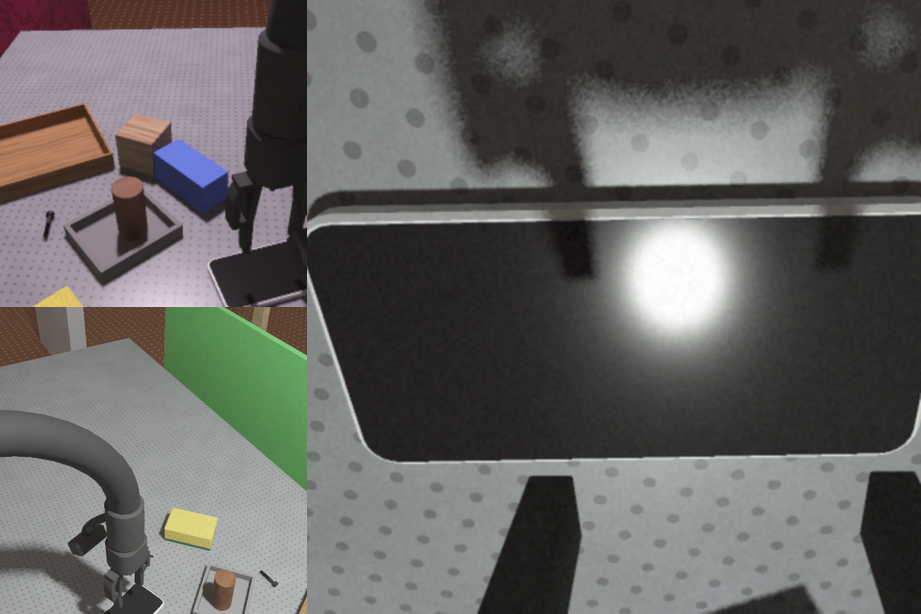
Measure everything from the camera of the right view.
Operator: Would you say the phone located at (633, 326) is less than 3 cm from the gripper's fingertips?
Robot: No.
